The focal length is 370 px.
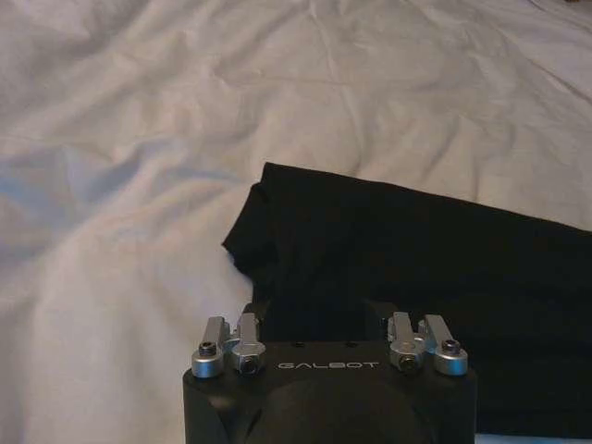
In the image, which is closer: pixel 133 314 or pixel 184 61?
pixel 133 314

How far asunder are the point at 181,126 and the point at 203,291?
0.181 metres

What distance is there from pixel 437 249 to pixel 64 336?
28.6 centimetres

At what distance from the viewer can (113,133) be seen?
0.338 m

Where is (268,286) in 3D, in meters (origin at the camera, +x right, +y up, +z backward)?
(-0.022, -0.044, -0.272)

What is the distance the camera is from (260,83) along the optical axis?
45.7 cm

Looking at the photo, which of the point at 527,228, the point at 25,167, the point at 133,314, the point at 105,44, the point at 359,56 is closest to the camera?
the point at 133,314

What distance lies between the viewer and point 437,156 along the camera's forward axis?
0.467m

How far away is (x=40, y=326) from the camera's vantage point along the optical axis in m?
0.222

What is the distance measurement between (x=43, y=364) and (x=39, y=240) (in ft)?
0.315

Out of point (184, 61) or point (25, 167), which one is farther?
point (184, 61)

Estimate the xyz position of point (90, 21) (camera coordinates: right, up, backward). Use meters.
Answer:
(-0.264, 0.261, -0.460)

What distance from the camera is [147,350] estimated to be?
227 millimetres

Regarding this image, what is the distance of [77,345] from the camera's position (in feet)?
0.718

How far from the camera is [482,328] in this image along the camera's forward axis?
0.278 m

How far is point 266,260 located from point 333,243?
0.177 ft

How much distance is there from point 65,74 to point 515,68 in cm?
85.0

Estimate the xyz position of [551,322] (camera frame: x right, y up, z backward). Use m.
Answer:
(0.209, -0.079, -0.299)

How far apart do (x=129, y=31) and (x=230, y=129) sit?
0.267m

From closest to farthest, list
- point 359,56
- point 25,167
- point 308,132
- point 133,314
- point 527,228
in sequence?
point 133,314, point 25,167, point 527,228, point 308,132, point 359,56

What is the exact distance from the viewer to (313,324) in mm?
258

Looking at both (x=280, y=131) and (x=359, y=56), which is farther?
(x=359, y=56)

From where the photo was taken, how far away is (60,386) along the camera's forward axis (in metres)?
0.203
